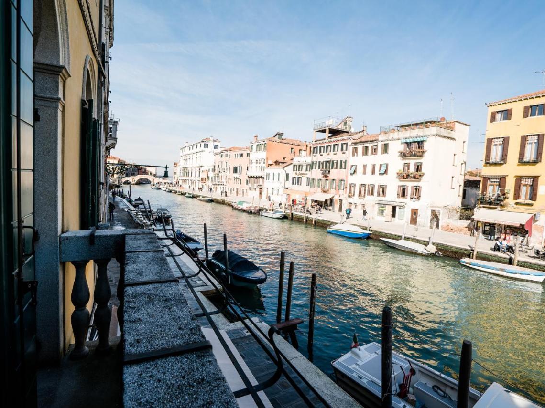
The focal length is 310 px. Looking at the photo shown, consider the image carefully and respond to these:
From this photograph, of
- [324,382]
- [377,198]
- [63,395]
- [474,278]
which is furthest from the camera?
[377,198]

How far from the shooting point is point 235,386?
4.90m

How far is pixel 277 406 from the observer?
18.1 feet

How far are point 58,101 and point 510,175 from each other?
95.5ft

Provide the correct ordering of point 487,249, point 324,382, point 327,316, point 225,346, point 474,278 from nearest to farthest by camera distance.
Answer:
point 225,346, point 324,382, point 327,316, point 474,278, point 487,249

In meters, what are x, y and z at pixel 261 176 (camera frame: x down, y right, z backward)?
(-5.26, -2.12, -59.09)

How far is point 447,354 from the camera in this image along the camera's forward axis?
1007 centimetres

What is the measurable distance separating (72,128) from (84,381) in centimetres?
284

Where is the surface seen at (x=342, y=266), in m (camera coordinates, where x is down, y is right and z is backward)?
(3.93, 4.36, -19.43)

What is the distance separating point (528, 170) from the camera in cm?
2279

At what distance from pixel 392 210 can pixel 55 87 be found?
3470cm

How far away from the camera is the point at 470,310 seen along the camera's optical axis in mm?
13754

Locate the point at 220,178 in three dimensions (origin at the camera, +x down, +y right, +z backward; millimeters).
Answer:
(-6428, -12891, -77607)

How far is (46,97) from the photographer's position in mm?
2974

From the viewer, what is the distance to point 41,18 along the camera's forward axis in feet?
9.55

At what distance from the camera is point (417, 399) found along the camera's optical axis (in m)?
6.99

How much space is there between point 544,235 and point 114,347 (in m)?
27.7

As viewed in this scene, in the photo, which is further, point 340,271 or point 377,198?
point 377,198

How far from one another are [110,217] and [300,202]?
2923 cm

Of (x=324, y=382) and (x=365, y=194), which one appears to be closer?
(x=324, y=382)

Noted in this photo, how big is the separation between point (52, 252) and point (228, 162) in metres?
71.5

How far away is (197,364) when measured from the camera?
1.39m

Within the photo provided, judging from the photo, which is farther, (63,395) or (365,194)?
(365,194)
